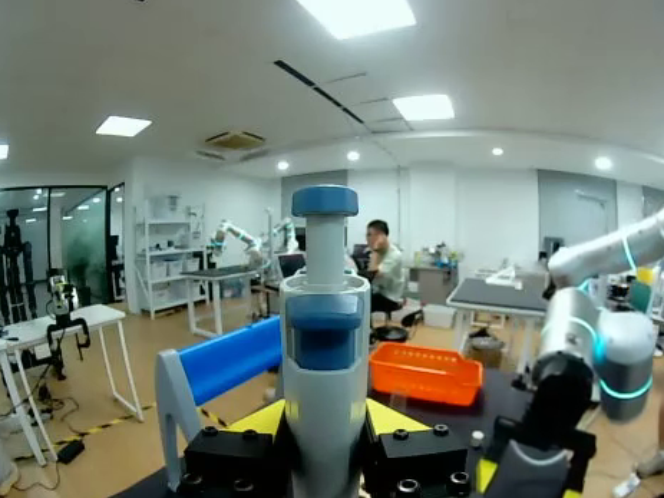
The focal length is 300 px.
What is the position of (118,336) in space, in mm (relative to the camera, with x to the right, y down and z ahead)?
(-2694, 1017, 3033)

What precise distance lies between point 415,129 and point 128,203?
14.870ft

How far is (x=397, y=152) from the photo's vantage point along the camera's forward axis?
15.575 ft

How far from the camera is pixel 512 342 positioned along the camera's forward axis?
2.647 meters

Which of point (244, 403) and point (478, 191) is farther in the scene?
point (478, 191)

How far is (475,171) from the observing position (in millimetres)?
4980

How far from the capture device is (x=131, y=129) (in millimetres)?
3009

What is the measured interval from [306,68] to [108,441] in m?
3.155

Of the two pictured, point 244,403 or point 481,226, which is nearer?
point 244,403

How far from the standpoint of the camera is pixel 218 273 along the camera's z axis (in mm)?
3408

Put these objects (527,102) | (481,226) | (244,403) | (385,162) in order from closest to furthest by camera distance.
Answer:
(244,403) → (527,102) → (481,226) → (385,162)

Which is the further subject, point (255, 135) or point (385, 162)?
point (385, 162)

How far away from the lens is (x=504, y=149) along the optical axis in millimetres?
3846

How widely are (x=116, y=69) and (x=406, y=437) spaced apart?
9.574ft

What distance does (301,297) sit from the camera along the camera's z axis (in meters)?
0.073

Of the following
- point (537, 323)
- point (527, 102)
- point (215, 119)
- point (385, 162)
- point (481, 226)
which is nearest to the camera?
point (527, 102)

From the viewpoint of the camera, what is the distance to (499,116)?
2.973m

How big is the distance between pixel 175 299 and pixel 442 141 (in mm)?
4687

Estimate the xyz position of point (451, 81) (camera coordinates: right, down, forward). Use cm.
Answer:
(110.1, -159.9, 238.6)

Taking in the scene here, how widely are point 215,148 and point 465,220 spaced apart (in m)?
4.399

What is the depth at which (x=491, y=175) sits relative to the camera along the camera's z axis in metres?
4.856

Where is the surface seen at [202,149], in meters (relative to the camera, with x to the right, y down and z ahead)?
(-2.058, -1.662, 4.466)

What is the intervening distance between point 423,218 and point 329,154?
2.002 m
